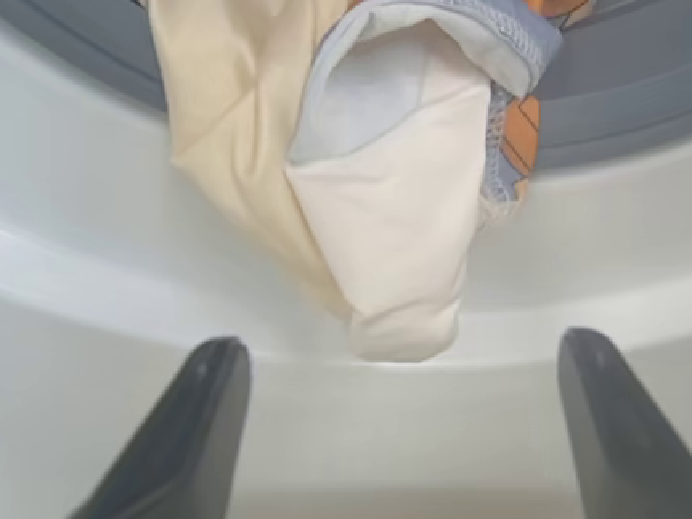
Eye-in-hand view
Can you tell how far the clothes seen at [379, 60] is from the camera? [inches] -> About 7.7 inches from the camera.
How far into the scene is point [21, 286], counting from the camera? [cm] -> Somewhere near 25.4 centimeters.
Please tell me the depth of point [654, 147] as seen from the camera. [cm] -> 22.8 centimeters or so.
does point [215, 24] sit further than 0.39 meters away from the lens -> No
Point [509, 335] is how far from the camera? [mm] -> Roughly 282 millimeters from the viewpoint.
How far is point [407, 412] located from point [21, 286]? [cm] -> The distance is about 14.5 centimeters.
